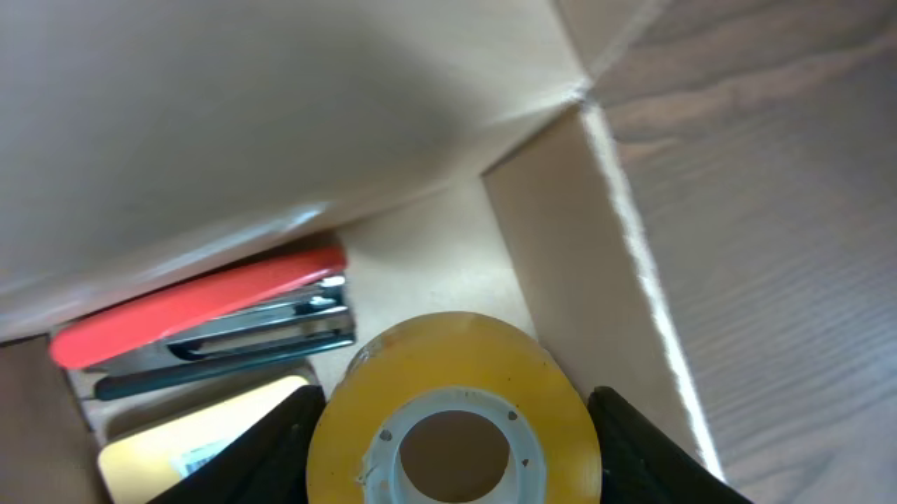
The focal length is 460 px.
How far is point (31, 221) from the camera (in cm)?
8.4
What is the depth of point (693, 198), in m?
0.22
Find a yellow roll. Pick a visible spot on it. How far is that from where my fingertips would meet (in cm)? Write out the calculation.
Where the fingertips would meet: at (447, 413), depth ≈ 9.5 cm
Yellow roll: at (446, 354), depth ≈ 7.8 cm
Ahead = object depth − fingertip depth = 7.8 − 9.5 = -1.7 cm
Right of the fingertips ≈ 0.0 cm
Down from the fingertips ≈ -1.6 cm
Total distance = √(ahead² + right² + down²) = √((-1.7)² + 0.0² + (-1.6)²) = 2.3 cm
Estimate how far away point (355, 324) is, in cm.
18.2
